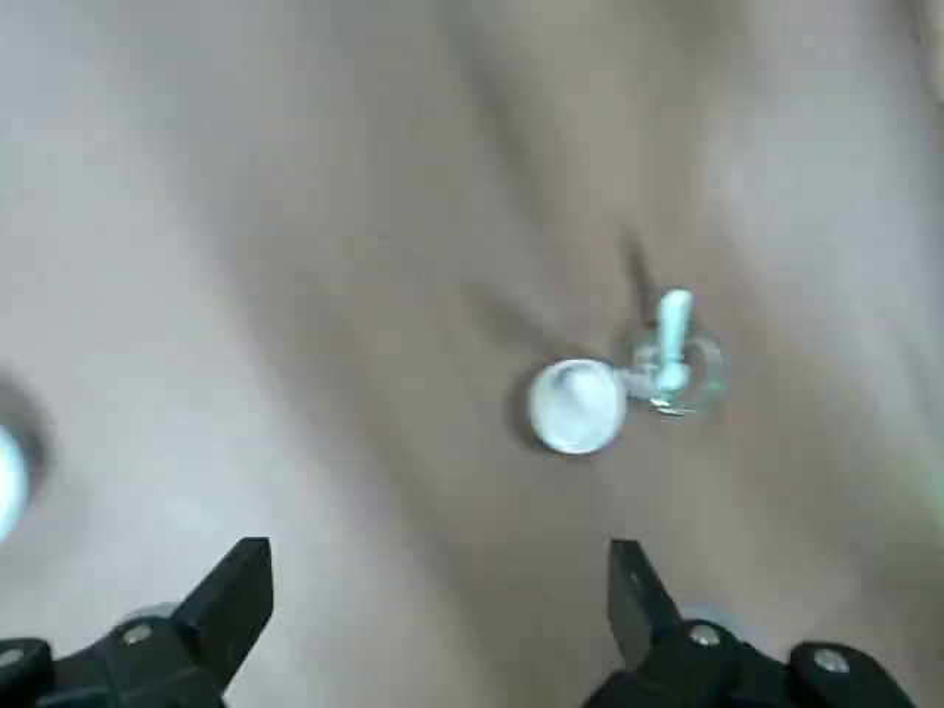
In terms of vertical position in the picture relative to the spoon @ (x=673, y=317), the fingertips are further down.
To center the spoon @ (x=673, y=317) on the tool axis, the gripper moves 0.154 metres right and 0.048 metres up.
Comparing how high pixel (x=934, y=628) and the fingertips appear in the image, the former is lower.
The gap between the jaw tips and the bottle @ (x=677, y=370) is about 0.400 metres.
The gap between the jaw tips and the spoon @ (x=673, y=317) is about 0.332 metres.
